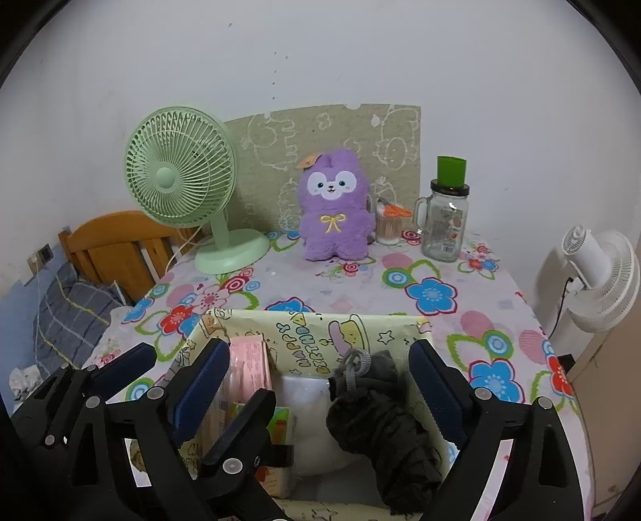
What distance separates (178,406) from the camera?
0.065m

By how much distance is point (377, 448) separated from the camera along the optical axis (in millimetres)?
114

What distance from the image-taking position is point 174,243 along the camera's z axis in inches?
25.98

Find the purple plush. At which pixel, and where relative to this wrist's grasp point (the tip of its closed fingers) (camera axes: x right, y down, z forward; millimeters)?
(335, 208), offset (28, -153, 294)

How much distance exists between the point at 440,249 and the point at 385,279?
0.123m

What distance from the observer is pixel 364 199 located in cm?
44.1

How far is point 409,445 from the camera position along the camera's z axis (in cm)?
10.1

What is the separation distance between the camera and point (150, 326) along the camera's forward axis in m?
0.343

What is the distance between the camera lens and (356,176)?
0.436 meters

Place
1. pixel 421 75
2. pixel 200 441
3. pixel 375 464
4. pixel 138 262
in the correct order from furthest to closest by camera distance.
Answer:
pixel 138 262
pixel 421 75
pixel 200 441
pixel 375 464

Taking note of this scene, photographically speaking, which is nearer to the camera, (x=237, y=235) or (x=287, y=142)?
(x=287, y=142)

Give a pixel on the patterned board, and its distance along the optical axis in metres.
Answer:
[333, 132], 0.452 metres

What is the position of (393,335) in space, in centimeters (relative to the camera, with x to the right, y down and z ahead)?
(6.1, 5.0, 19.2)

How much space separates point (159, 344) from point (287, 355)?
232 millimetres

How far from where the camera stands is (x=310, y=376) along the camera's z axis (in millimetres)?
234

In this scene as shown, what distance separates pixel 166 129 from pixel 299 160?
29.5cm

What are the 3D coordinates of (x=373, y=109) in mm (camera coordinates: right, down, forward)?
(112, -335, 412)

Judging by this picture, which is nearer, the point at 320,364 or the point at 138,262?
the point at 320,364

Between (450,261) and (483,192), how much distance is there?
222mm
